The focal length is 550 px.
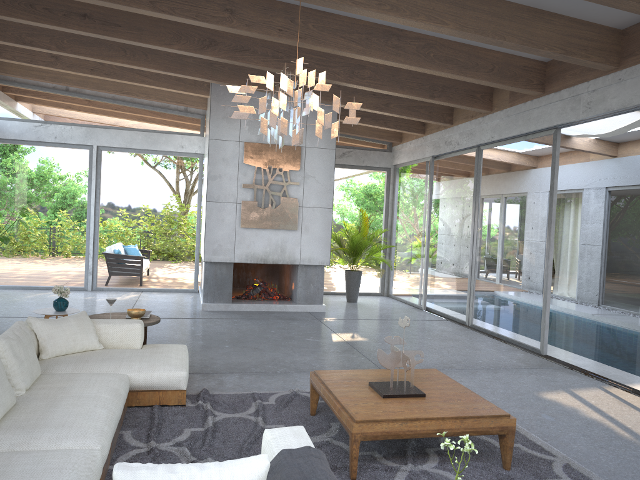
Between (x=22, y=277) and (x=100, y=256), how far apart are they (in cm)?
137

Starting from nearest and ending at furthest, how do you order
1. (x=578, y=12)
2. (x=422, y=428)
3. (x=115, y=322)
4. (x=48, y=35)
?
1. (x=422, y=428)
2. (x=115, y=322)
3. (x=578, y=12)
4. (x=48, y=35)

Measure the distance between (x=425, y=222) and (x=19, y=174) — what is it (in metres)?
7.34

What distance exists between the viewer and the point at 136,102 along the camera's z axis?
33.9 ft

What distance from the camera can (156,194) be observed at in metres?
10.5

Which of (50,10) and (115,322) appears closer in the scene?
(115,322)

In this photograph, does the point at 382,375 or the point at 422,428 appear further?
the point at 382,375

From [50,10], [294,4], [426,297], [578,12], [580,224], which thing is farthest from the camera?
[580,224]

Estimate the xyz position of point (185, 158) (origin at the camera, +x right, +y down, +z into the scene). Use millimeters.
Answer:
(-2569, -1563, 10621)

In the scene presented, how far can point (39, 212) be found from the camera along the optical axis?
33.0ft

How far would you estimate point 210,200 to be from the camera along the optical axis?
866 cm

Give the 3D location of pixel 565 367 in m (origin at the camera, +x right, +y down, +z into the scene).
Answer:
(2.73, 1.42, 6.18)

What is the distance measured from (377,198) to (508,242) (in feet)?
14.3

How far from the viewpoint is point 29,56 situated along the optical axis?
27.6ft

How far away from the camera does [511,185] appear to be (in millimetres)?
7499

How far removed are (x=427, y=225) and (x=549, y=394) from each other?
199 inches

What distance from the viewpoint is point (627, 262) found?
10.9 meters

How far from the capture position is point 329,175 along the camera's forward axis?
908cm

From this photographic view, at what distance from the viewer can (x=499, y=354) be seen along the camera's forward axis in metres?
6.65

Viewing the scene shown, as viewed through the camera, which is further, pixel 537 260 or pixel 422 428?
pixel 537 260

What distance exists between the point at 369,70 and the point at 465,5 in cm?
235

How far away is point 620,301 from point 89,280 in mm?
10282

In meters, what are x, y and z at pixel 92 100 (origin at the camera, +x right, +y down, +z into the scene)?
(-4.19, -2.56, 10.19)
